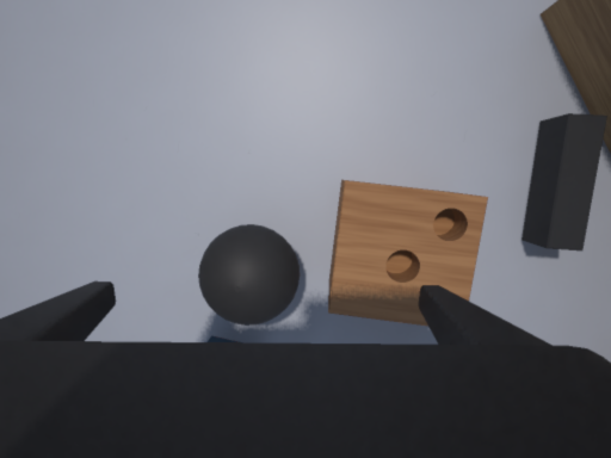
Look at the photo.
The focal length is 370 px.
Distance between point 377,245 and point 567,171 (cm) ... 11.0 cm
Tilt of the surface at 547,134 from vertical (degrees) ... 0°
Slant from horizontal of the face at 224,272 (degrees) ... 22°
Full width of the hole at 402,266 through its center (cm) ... 1.6 cm
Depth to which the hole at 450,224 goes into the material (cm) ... 1.8 cm
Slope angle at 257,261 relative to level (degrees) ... 34°
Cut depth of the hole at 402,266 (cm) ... 1.7 cm
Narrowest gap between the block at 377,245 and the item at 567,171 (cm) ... 4.6 cm
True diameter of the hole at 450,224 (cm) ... 1.6 cm
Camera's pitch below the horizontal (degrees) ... 81°
